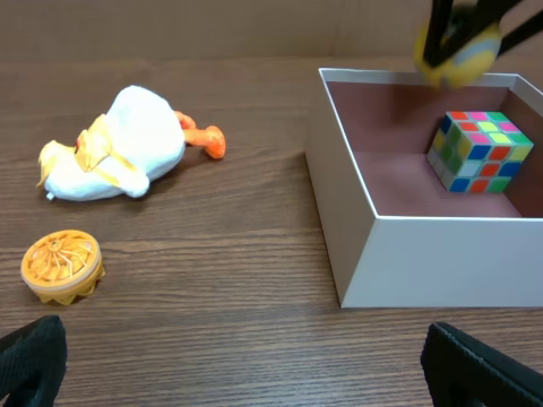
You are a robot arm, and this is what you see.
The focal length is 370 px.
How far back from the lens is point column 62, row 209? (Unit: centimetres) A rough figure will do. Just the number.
31

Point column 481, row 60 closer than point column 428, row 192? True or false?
true

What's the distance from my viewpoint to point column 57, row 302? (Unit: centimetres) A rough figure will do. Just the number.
24

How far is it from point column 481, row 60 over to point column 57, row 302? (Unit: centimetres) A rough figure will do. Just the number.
35

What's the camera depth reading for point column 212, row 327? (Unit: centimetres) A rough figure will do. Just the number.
24

